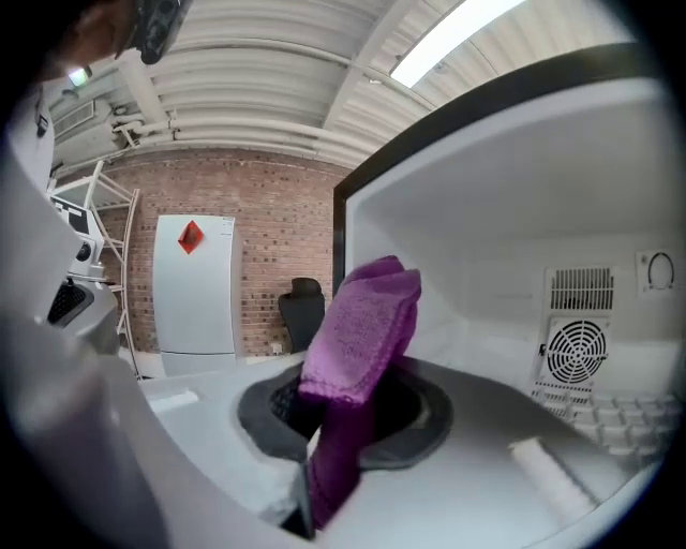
The range from the camera to the cloth at <360, 326> is 0.083 metres.
The vector from point <432, 383> to the cloth at <360, 326> has a length of 0.046 metres.
Point <353, 130> is at a depth of 1.442 metres.
The depth of point <236, 342> exceeds that of point <378, 381> by 0.825 metres.
Point <209, 199> is farther from the camera than point <225, 241> by 0.380 metres.
In camera coordinates, point <363, 361> has a depth of 0.073 metres.
The real-world distance between point <363, 361> and point <225, 241> is approximately 1.003 metres.
